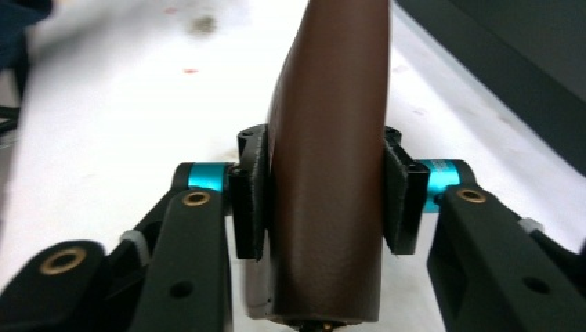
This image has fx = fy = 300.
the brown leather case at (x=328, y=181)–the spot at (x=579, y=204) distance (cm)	11.7
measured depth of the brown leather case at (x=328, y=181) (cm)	8.6
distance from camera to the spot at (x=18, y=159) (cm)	22.3
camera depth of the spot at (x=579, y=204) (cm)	12.4
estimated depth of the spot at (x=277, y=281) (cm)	8.4
